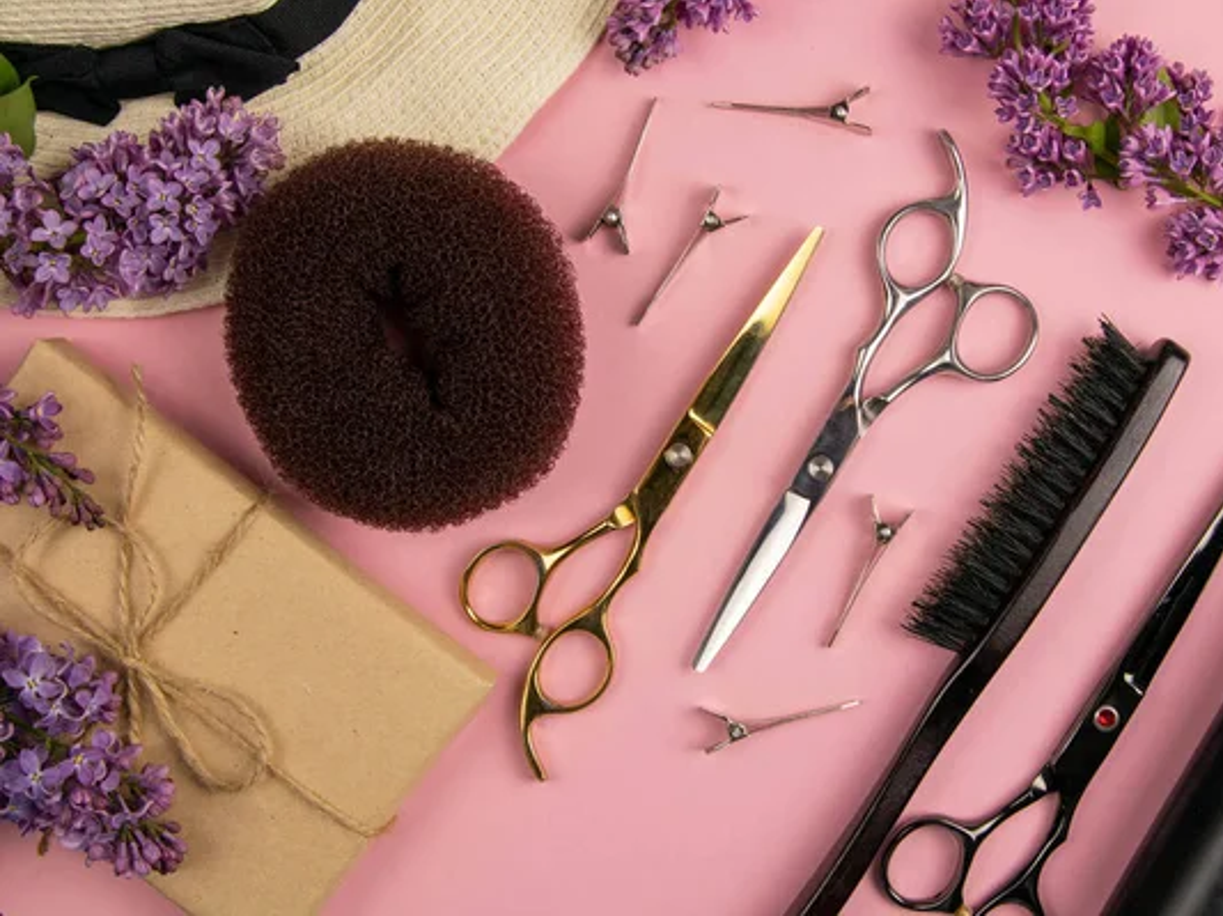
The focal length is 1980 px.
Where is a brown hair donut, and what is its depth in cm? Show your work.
Pixel: (404, 334)
Opposite edges: (345, 145), (464, 517)
Apparent span = sqrt((464 - 345)^2 + (517 - 145)^2) = 391 px
Physical span ≈ 10.6 cm
Distance = focal length * physical span / apparent span = 1980 * 10.6 / 391 = 53.7 cm
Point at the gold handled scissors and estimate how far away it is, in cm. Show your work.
Pixel: (629, 513)
Opposite edges: (524, 742), (818, 228)
Apparent span = sqrt((818 - 524)^2 + (742 - 228)^2) = 592 px
Physical span ≈ 17.2 cm
Distance = focal length * physical span / apparent span = 1980 * 17.2 / 592 = 57.5 cm
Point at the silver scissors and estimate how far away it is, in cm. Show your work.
Pixel: (877, 402)
Opposite edges: (698, 669), (964, 164)
Apparent span = sqrt((964 - 698)^2 + (669 - 164)^2) = 571 px
Physical span ≈ 16.6 cm
Distance = focal length * physical span / apparent span = 1980 * 16.6 / 571 = 57.6 cm
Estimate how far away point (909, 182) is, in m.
0.59
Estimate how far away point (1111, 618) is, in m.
0.59
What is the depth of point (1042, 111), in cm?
56.3
